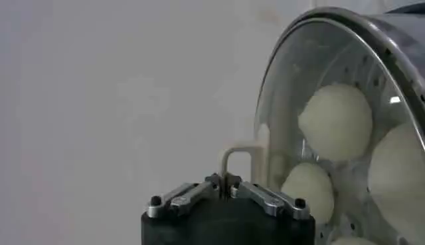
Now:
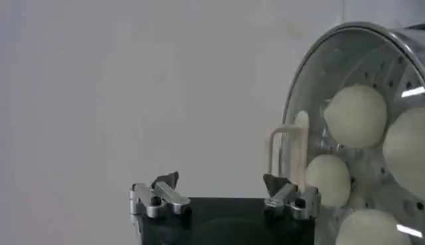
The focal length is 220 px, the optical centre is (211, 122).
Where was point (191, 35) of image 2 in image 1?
[156, 29]
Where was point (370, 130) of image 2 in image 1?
[354, 141]
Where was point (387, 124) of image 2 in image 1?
[373, 135]
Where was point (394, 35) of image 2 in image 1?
[376, 26]
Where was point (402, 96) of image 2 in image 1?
[391, 101]
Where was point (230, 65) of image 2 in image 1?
[201, 60]
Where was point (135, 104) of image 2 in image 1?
[99, 111]
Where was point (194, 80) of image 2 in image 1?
[163, 80]
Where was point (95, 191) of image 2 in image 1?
[62, 210]
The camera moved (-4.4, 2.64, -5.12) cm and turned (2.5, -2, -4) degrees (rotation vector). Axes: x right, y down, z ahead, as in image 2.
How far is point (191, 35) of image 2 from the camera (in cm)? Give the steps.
Same point in image 1: (156, 29)
Lens distortion: small
Corrected for the turn = (156, 29) rotated by (-2.5, 2, 4) degrees = (171, 38)
Disparity in x = 171 - 191 = -20 px
Pixels from centre = 171 - 211 = -40 px
Depth = (focal length * move right - pixels from centre * move ahead) / disparity = (220 * (-4.4) - (-40) * (-5.12)) / (-20) = (-968 - 204.8) / (-20) = -1172.8 / (-20) = 58.6 cm
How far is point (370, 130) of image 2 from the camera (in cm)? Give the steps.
Same point in image 1: (354, 141)
Lens distortion: small
Corrected for the turn = (354, 141) rotated by (-2.5, 2, 4) degrees = (364, 162)
Disparity in y = 162 - 130 = 32 px
Pixels from centre = 162 - 122 = 40 px
Depth = (focal length * move down - pixels from centre * move ahead) / disparity = (220 * 2.64 - 40 * (-5.12)) / 32 = (580.8 - (-204.8)) / 32 = 785.6 / 32 = 24.6 cm
